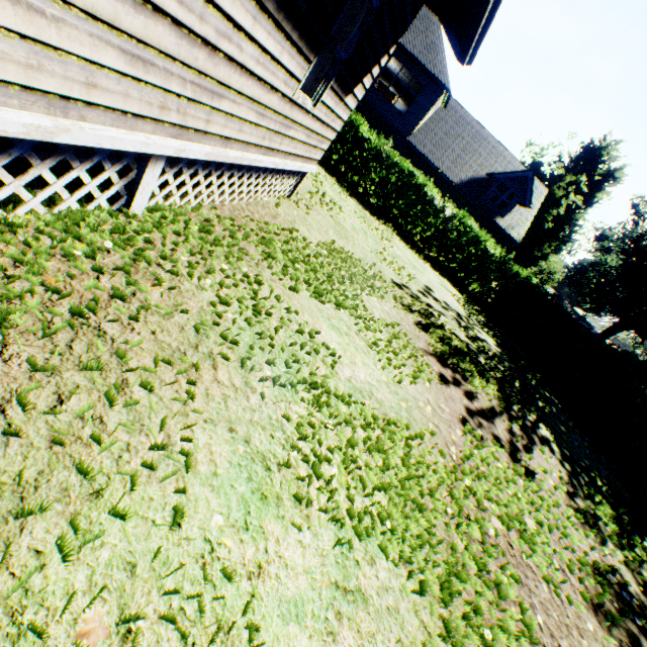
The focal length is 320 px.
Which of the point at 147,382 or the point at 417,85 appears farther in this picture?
the point at 417,85

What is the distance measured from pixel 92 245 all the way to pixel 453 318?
8.51 metres

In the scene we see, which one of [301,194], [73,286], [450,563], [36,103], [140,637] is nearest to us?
[140,637]

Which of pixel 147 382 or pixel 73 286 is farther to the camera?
pixel 73 286

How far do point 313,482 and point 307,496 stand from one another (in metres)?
0.14

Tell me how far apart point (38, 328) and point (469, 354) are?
7825mm

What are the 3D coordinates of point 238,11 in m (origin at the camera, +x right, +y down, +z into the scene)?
(-0.70, -2.57, 2.66)

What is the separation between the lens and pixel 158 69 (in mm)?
2436

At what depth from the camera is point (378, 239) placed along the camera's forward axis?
35.8ft

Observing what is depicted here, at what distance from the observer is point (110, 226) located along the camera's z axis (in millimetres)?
3076

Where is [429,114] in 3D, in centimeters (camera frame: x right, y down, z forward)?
(719, -1421, 2202)

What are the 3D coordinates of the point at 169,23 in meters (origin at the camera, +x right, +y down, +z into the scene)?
(-1.08, -2.09, 2.26)

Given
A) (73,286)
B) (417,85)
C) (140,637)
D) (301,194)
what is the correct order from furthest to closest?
(417,85) > (301,194) > (73,286) > (140,637)

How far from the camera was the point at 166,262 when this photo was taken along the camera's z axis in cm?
305

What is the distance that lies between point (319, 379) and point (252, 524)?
160 centimetres

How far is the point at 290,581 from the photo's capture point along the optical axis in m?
1.95

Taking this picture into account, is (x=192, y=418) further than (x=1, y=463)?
Yes

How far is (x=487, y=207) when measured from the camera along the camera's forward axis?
22.5 m

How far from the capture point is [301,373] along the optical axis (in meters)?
3.32

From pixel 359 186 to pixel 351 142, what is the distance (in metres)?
1.86

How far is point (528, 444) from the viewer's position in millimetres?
6121

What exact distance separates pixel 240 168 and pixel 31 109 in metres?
3.11

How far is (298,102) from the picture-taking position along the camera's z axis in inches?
183
